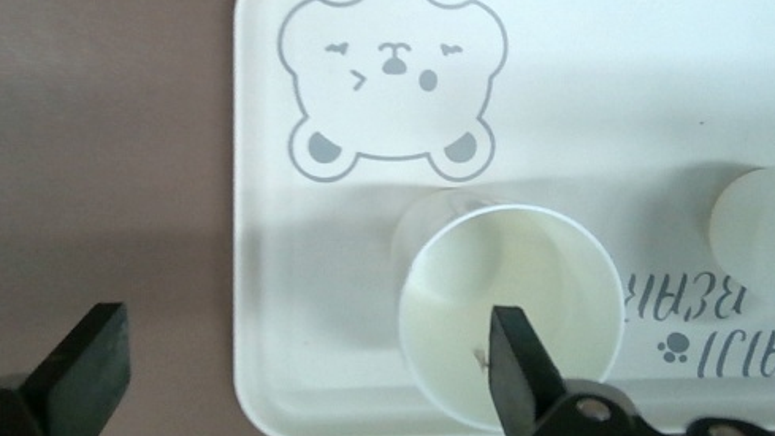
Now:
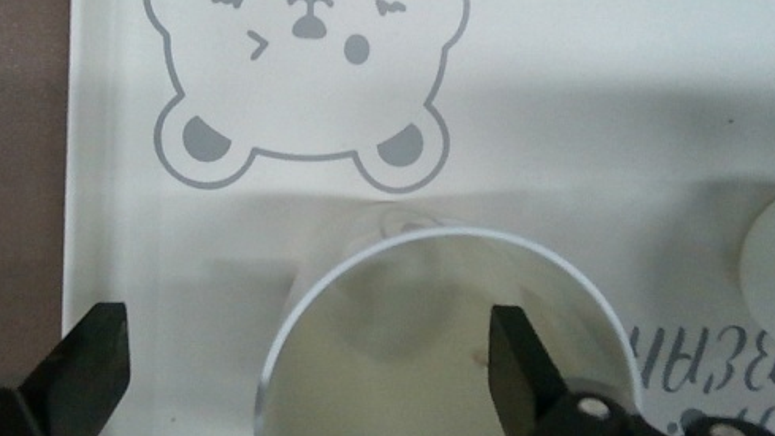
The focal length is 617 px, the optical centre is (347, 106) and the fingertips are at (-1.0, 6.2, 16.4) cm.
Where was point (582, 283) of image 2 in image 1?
[593, 242]
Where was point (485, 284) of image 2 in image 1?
[524, 244]
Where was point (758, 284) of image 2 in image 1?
[723, 241]
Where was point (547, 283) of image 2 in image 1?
[568, 242]
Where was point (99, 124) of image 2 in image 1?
[251, 139]
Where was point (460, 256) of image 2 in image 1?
[507, 223]
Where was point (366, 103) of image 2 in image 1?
[435, 118]
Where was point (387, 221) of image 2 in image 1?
[455, 202]
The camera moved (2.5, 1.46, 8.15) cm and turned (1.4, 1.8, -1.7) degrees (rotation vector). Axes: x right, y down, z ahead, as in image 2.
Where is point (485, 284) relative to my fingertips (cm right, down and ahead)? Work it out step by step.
In image 1: (524, 244)
Lens distortion: small
With the camera's turn undone = (524, 244) rotated by (-1.4, -1.8, 1.7) degrees = (500, 264)
Disparity in y = 264 − 284 = -20 px
Pixels from centre = 264 − 106 = 158 px
Depth = (focal length × move down − pixels from centre × move ahead) ÷ disparity = (617 × 1.46 − 158 × 8.15) ÷ (-20) = (900.82 − 1287.7) ÷ (-20) = -386.88 ÷ (-20) = 19.3 cm
Right of the camera = (x − centre x) × depth ÷ focal length = (485 − 347) × 19.3 ÷ 617 = 4.3 cm
Down from the camera = (y − centre y) × depth ÷ focal length = (284 − 106) × 19.3 ÷ 617 = 5.6 cm
From the fingertips = (right, down, depth) − fingertips = (4.3, 5.6, 19.3) − (-1.0, 6.2, 16.4) = (5.3, -0.6, 2.9) cm
Would closing now pinch that exact spot? no
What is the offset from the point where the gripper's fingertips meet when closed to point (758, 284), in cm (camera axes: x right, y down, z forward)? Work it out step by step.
In image 1: (723, 241)
Lens distortion: small
With the camera's turn undone = (723, 241) rotated by (-1.4, -1.8, 1.7) degrees = (695, 265)
Disparity in x = 695 − 758 = -63 px
Pixels from centre = 695 − 347 = 348 px
Depth = (focal length × move right − pixels from centre × move ahead) ÷ disparity = (617 × 2.5 − 348 × 8.15) ÷ (-63) = (1542.5 − 2836.2) ÷ (-63) = -1293.7 ÷ (-63) = 20.5 cm
Right of the camera ≈ 13.8 cm
Down from the camera ≈ 6.0 cm
From the fingertips = (right, down, depth) − fingertips = (13.8, 6.0, 20.5) − (-1.0, 6.2, 16.4) = (14.8, -0.2, 4.1) cm
Would closing now pinch that exact spot? no
